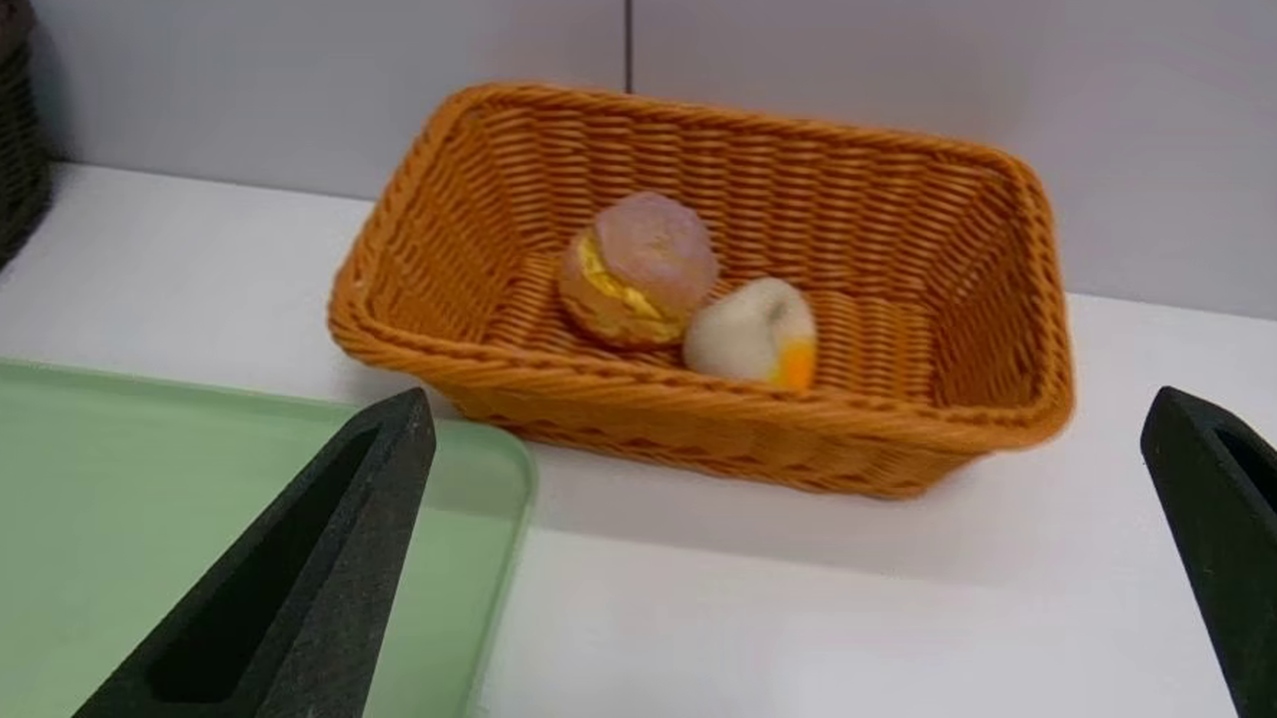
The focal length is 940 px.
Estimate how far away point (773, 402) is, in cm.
34.3
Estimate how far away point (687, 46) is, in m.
0.45
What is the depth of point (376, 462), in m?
0.10
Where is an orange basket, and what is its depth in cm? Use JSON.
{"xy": [713, 417], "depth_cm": 34.8}
